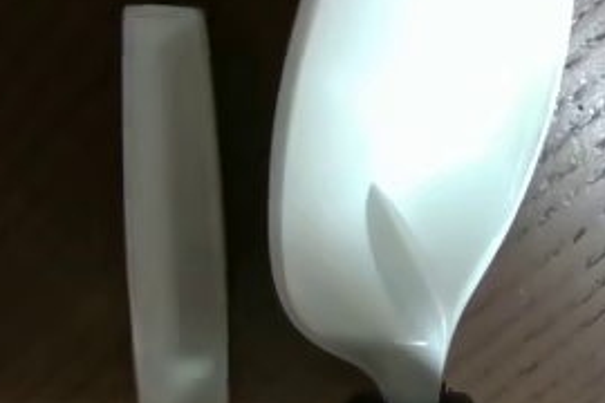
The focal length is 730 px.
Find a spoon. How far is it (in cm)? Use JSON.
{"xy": [435, 5], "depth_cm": 7.7}
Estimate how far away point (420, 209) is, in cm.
8.8
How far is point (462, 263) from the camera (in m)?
0.093
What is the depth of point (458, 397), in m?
0.088
